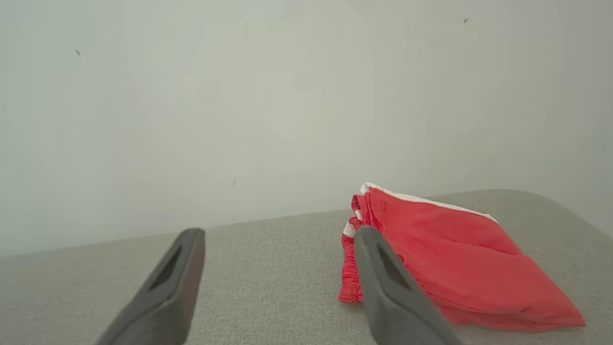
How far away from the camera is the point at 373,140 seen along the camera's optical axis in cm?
60.5

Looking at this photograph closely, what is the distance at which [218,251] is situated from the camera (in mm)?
418

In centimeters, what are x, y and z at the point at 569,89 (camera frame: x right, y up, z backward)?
(39.3, 12.3, -58.5)

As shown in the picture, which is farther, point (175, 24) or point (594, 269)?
point (175, 24)

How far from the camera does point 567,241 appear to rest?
0.387 m

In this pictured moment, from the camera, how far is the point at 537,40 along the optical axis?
1.833 feet

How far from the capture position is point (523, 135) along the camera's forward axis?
1.998 ft

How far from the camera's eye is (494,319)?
0.902ft

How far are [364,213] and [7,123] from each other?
584 mm

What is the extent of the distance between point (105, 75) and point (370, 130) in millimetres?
406

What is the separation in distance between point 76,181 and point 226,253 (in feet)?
1.204

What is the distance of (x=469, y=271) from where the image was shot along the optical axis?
0.288 m

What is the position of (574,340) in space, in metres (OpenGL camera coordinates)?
(0.194, -0.122, -0.270)

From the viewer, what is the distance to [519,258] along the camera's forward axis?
316 mm

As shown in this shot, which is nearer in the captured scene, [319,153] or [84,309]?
[84,309]

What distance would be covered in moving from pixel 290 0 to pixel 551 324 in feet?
1.559

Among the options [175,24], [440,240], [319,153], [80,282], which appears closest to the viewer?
[440,240]

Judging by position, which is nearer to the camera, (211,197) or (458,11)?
(458,11)

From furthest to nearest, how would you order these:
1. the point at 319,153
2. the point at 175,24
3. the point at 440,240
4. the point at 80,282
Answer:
the point at 319,153
the point at 175,24
the point at 80,282
the point at 440,240

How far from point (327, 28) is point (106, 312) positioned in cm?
44.7

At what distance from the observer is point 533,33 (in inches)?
21.88

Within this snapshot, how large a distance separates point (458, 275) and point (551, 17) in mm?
459

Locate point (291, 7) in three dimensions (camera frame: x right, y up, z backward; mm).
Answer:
(-21, 226, -533)
